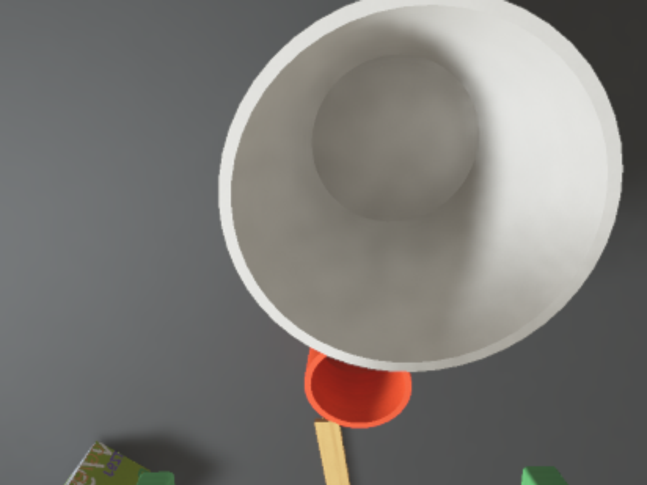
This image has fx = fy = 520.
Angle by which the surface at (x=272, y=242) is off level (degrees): 82
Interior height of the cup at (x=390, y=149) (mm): 75
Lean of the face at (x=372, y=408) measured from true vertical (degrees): 0
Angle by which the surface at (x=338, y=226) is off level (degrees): 77
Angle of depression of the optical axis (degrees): 68
